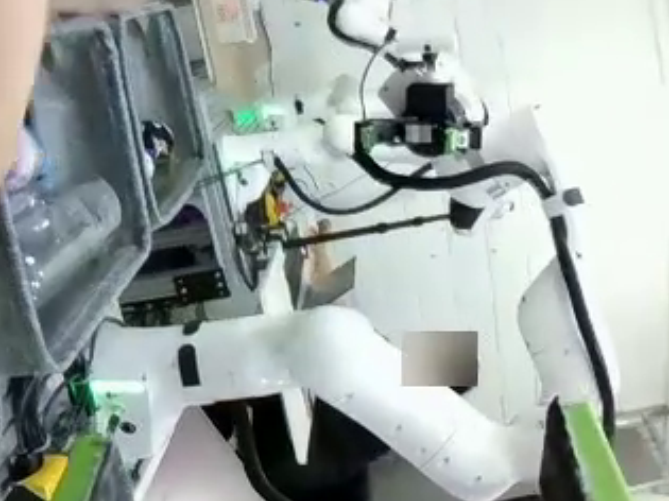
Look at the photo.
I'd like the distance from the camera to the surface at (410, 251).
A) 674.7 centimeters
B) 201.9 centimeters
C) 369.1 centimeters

C)

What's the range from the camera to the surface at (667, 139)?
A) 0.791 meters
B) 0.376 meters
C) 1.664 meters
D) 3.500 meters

D)

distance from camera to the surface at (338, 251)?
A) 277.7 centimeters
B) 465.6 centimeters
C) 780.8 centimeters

A)

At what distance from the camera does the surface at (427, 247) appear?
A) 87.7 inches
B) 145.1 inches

B)

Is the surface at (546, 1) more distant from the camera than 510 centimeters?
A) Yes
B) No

B)

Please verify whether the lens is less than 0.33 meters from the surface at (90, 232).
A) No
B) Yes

A)

